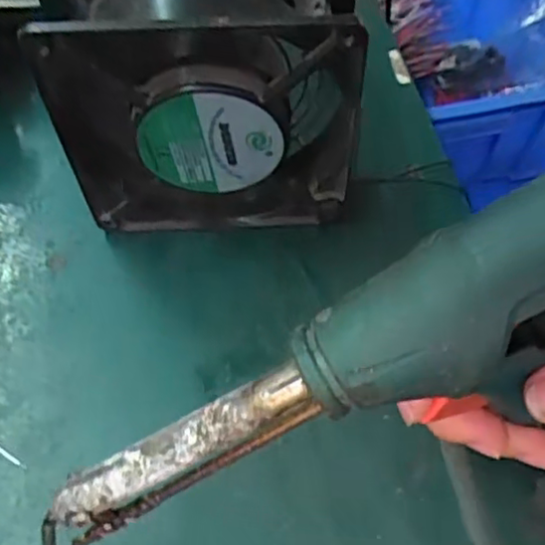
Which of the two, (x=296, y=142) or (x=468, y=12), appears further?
(x=468, y=12)

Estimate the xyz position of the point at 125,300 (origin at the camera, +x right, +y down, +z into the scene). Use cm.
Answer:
(-6.7, 1.3, 31.0)

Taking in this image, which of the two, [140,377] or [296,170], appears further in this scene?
[296,170]

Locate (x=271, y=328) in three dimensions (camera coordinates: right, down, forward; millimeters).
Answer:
(-1, 25, 301)

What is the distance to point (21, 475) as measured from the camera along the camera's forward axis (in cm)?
26.9

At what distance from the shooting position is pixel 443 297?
16.3 centimetres

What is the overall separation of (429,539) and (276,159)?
0.540 feet

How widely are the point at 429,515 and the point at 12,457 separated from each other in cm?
16.8

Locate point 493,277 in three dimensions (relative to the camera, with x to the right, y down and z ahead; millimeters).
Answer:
(54, 1, 162)

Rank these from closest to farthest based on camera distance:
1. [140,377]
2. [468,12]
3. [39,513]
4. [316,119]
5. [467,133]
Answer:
[39,513] → [140,377] → [316,119] → [467,133] → [468,12]

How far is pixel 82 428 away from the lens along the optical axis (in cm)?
27.9

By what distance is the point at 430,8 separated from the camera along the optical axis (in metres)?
1.001

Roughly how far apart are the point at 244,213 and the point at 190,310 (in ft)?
0.179

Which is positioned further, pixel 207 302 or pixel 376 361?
pixel 207 302

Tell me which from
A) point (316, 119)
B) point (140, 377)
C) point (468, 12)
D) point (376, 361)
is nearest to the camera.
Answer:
point (376, 361)

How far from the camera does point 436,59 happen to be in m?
1.009

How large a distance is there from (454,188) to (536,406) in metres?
0.169

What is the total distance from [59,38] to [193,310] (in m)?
0.130

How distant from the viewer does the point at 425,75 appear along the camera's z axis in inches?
39.83

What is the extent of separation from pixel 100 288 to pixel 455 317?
196 millimetres

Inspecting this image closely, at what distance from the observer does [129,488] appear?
0.611 feet

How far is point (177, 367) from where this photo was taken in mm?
294

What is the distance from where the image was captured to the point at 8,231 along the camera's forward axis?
1.088ft
